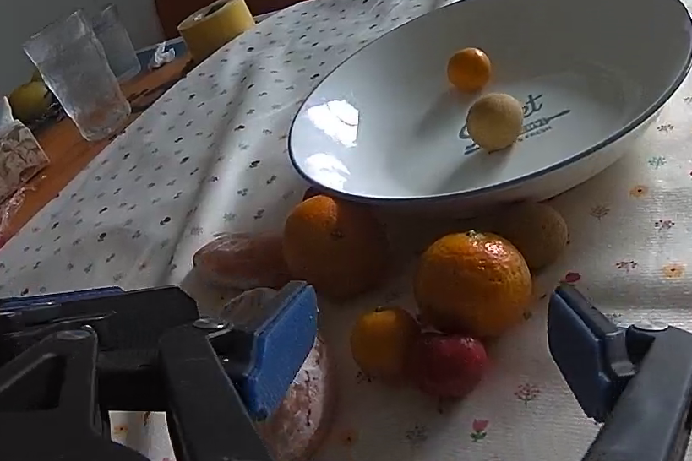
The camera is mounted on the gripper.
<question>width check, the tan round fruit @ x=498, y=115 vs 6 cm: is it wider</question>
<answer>no</answer>
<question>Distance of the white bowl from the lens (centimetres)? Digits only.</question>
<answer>33.1</answer>
